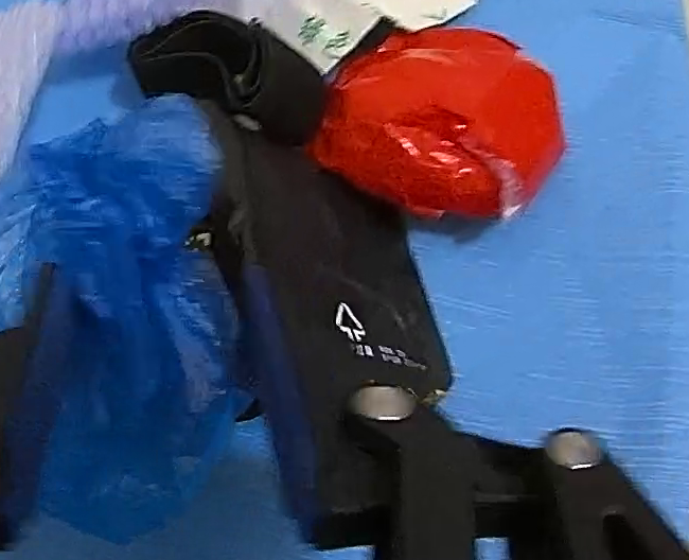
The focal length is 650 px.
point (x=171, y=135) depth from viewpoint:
0.123 meters
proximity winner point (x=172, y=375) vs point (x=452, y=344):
point (x=172, y=375)
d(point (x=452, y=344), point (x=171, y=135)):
0.097 meters
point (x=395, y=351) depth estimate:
0.161 meters
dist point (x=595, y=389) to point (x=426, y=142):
0.084 meters
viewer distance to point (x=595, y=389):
0.172 meters
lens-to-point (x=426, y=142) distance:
0.173 meters
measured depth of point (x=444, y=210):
0.180 meters
